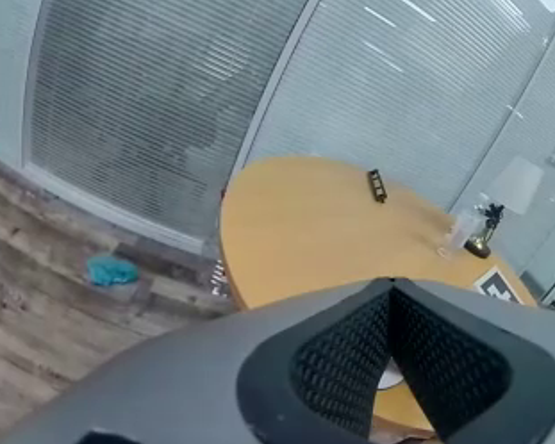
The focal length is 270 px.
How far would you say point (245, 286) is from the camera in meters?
0.469

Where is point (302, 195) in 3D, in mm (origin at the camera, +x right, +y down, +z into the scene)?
(67, -73, 766)

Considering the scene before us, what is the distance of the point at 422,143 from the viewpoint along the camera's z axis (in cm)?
104.8

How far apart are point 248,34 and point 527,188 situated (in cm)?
114.4

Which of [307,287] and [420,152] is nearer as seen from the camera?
[307,287]

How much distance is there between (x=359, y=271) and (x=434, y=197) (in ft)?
2.964

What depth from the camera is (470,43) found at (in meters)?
0.749

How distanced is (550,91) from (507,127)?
0.354 m

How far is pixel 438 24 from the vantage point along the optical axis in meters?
0.732

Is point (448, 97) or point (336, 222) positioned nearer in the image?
point (336, 222)

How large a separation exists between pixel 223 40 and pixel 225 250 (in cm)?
81.0

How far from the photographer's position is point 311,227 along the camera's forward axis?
0.657 meters

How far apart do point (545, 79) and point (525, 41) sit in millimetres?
263

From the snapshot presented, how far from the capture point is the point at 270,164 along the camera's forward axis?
84.0 centimetres

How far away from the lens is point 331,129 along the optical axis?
1054 millimetres

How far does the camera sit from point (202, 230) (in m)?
1.421

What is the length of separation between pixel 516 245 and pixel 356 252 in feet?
5.362

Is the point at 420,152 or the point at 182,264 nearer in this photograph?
the point at 420,152

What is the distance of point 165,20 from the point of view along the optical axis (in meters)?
0.878

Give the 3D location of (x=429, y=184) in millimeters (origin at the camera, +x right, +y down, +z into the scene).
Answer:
(727, -159, 1172)

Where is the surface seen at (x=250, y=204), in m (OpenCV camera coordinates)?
(-0.061, -0.040, 0.654)
